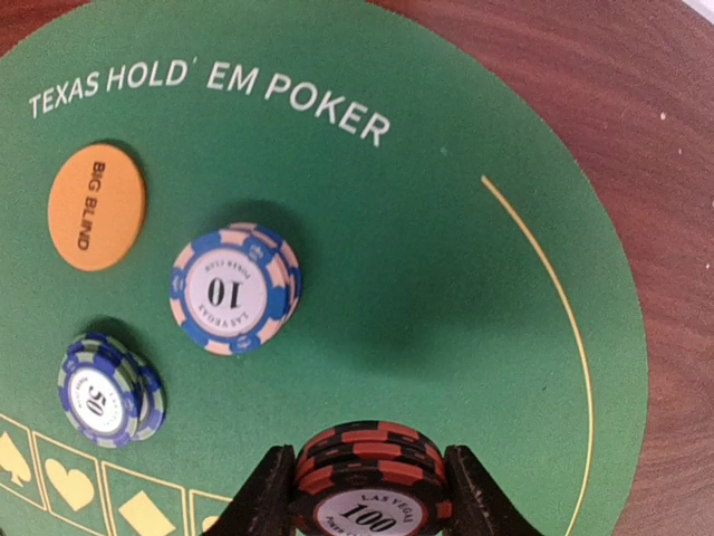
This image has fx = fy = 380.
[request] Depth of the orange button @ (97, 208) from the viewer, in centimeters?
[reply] around 11.9 cm
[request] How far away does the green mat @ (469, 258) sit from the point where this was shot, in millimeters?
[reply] around 133 mm
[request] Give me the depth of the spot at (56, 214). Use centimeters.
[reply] around 11.8 cm
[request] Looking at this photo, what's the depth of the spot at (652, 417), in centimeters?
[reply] around 14.6 cm
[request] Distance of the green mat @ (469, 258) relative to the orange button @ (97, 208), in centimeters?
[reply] around 14.1 cm
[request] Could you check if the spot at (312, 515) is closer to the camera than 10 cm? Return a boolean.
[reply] true
